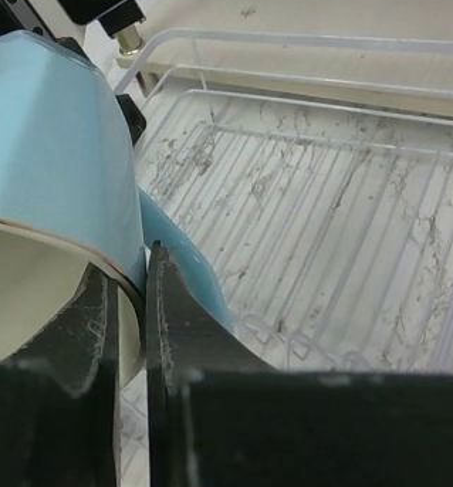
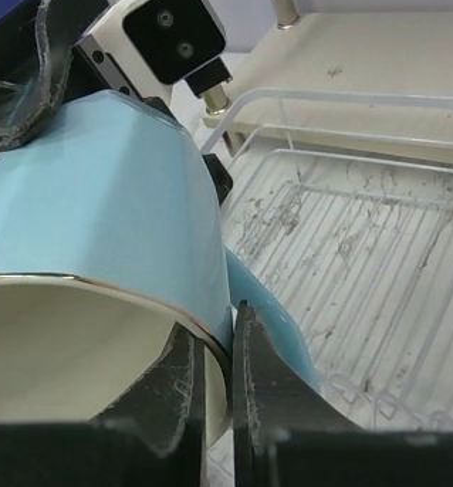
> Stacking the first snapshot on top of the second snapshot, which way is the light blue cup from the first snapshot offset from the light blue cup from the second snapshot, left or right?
left
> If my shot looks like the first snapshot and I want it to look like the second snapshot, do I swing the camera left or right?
left
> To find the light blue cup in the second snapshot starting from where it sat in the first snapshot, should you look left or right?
right
